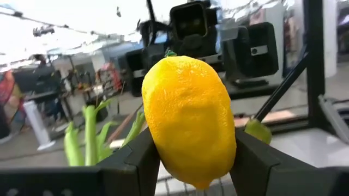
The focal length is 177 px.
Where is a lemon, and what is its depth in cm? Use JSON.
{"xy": [187, 128], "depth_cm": 7.6}
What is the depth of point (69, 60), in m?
3.80
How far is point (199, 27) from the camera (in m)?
0.23
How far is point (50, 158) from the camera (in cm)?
273.8
